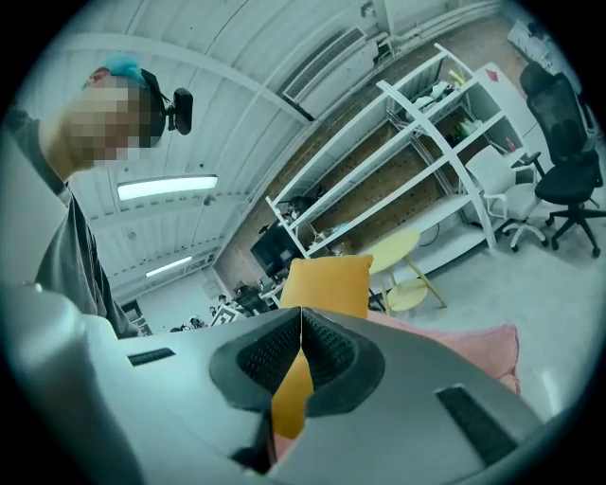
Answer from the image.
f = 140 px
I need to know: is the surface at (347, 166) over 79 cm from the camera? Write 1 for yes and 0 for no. 1
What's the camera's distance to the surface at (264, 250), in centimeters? 271.4 cm.
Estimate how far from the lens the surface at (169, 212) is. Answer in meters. 1.766 m.
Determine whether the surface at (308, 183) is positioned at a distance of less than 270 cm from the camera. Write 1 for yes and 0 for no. 1
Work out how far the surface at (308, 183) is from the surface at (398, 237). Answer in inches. 57.8 in.
